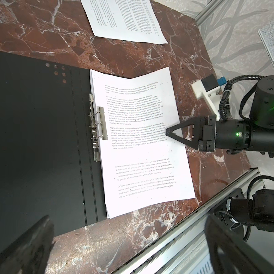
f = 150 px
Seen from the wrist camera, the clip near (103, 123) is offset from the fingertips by 5 centimetres to the left.
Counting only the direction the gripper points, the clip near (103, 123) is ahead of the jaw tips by 23 centimetres.
